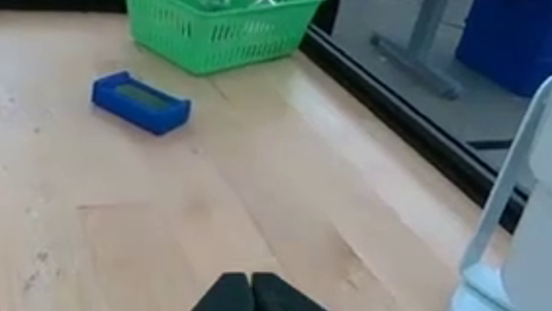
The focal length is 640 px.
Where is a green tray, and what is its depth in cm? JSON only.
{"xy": [241, 36], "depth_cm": 51.5}
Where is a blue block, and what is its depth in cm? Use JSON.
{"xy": [149, 108], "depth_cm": 43.5}
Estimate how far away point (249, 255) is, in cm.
33.3
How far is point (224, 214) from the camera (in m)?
0.36
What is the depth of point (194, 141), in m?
0.43
